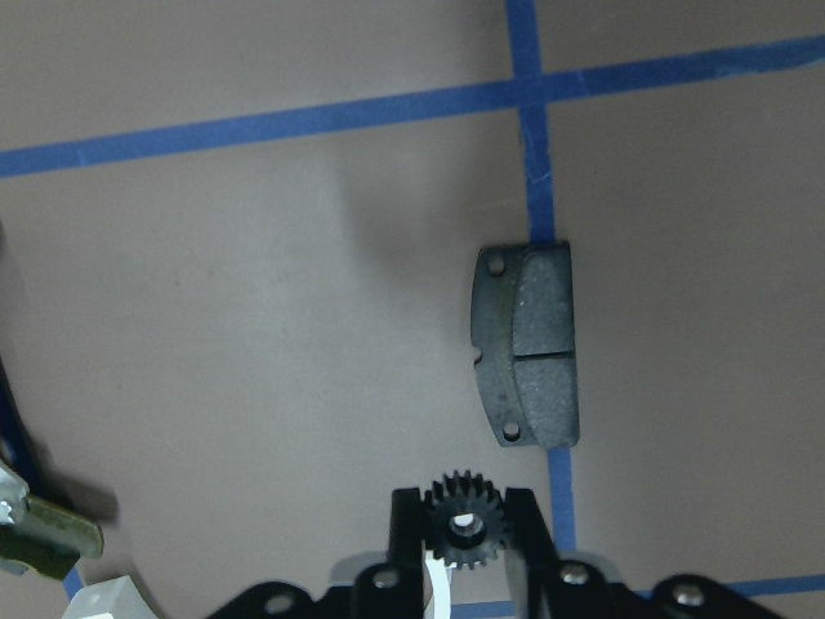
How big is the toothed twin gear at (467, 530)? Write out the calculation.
Real size ≈ 2.3 cm
Edges: (463, 474), (471, 568)
Size in the image = √((471 - 463)² + (568 - 474)²) = 94 px
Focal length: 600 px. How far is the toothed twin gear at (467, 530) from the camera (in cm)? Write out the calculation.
Distance = focal length · real size / size in the image = 600 · 2.3 / 94 = 14.7 cm
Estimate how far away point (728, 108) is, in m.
0.20
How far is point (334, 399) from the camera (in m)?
0.24
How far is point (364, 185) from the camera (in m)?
0.21
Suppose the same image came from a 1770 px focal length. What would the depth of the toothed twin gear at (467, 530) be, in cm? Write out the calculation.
Distance = focal length · real size / size in the image = 1770 · 2.3 / 94 = 43.3 cm
